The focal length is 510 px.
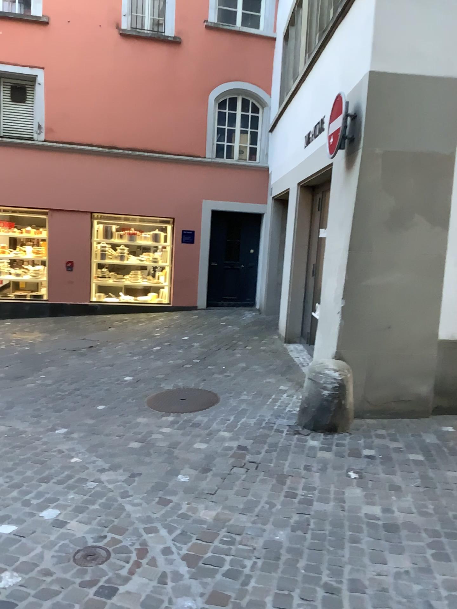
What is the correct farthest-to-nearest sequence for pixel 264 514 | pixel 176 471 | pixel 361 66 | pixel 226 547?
pixel 361 66, pixel 176 471, pixel 264 514, pixel 226 547

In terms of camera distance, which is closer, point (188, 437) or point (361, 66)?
point (188, 437)

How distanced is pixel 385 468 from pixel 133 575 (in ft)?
6.30

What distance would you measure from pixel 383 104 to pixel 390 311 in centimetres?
172

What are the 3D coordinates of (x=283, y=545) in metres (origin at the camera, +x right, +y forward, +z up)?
(0.28, 2.55, -1.24)

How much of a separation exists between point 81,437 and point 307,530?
1990mm

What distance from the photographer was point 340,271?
14.1 ft

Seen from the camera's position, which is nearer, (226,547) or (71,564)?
(71,564)

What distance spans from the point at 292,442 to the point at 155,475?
3.76 feet

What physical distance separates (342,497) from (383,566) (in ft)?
2.24

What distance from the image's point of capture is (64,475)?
326cm

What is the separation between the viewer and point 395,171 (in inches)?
168

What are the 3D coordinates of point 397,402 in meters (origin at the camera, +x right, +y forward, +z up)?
(1.48, 4.43, -0.91)

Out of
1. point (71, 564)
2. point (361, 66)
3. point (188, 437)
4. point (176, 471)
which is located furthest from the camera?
point (361, 66)

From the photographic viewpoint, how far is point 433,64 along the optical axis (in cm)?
414

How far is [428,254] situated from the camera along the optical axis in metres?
4.31

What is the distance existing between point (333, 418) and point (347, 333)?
735mm

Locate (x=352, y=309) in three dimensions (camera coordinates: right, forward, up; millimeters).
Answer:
(1064, 4340, -98)

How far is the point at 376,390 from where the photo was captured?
4.40 meters

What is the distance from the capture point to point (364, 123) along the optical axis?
423 centimetres

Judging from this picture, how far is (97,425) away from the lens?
13.7 feet

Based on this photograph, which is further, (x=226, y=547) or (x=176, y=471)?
(x=176, y=471)

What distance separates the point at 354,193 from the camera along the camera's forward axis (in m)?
4.28
